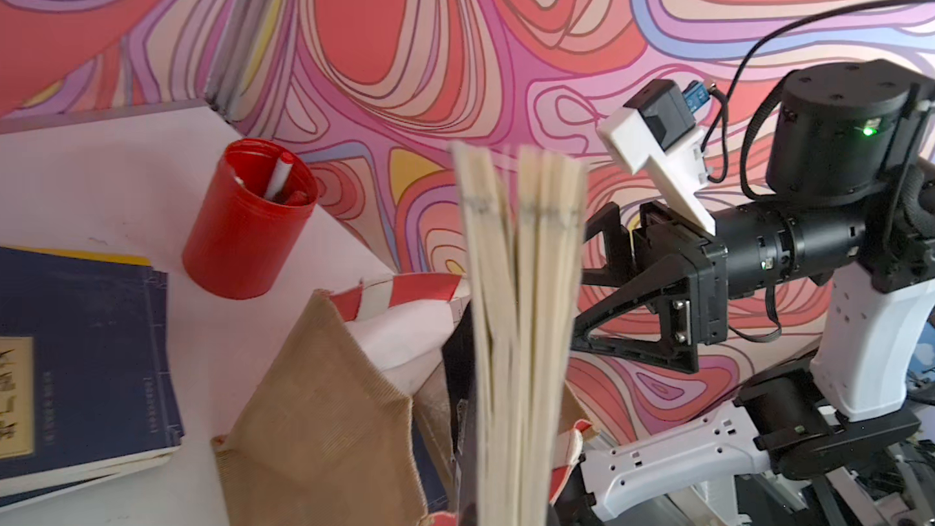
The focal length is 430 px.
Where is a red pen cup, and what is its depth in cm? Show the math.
Pixel: (245, 231)
Opposite edges: (220, 295), (281, 147)
Size in the image = sqrt((281 - 220)**2 + (295 - 147)**2) = 160 px
True size ~ 18.4 cm
Depth = focal length * true size / size in the image = 430 * 18.4 / 160 = 49.4 cm
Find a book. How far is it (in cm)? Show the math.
Pixel: (39, 392)
Opposite edges: (35, 490), (60, 252)
Size in the image = sqrt((60 - 35)**2 + (490 - 252)**2) = 239 px
True size ~ 19.1 cm
Depth = focal length * true size / size in the image = 430 * 19.1 / 239 = 34.4 cm
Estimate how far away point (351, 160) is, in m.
0.773
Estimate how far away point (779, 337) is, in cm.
70.9
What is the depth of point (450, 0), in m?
0.622
